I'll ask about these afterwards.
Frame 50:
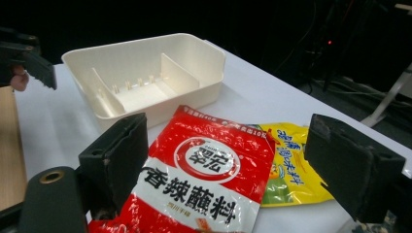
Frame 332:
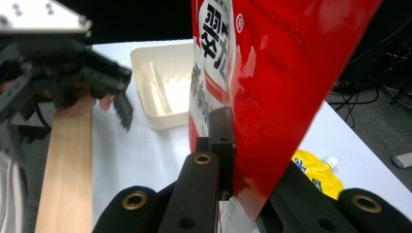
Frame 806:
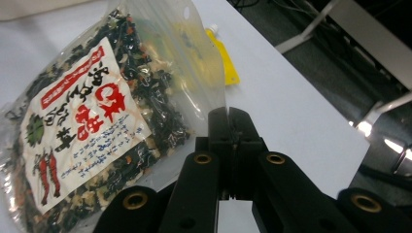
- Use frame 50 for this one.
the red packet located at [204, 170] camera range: 10.0in
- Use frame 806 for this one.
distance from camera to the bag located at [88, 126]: 6.2in
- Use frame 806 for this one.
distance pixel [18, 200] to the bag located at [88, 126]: 4.1in
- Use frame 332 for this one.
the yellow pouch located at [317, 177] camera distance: 13.4in
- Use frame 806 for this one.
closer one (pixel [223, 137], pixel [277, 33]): pixel [223, 137]
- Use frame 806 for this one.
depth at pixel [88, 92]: 6.5in
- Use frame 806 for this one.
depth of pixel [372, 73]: 66.2in
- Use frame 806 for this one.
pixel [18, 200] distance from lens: 7.3in
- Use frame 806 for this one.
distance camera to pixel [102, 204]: 5.9in
